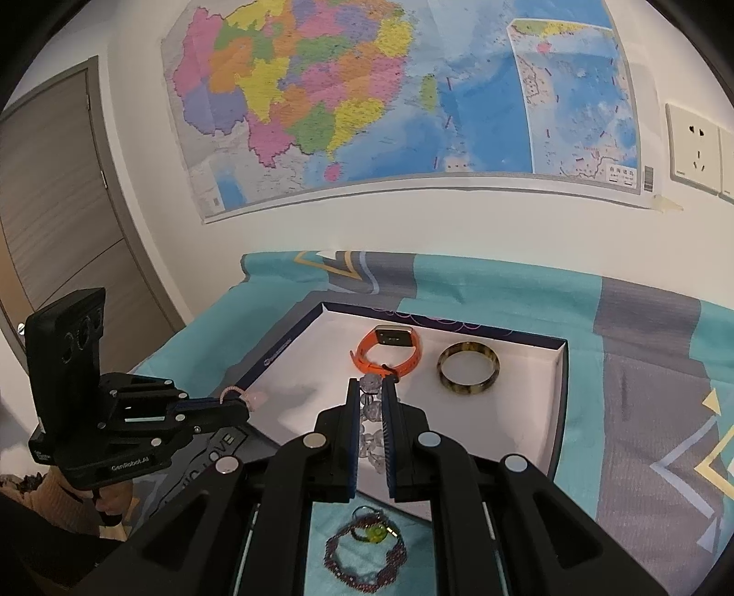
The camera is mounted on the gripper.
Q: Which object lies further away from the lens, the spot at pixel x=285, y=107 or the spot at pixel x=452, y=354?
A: The spot at pixel x=285, y=107.
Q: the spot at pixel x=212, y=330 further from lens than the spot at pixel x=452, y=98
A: Yes.
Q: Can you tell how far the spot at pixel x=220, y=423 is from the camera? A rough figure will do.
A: ~161 mm.
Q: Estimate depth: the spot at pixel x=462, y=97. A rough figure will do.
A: ~227 mm.
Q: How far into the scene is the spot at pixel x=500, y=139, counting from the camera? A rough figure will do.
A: ~237 mm.
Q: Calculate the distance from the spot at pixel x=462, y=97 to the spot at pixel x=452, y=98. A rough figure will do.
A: ~11 mm.
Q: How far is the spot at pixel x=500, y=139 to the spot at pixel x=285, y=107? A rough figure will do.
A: ~320 mm.
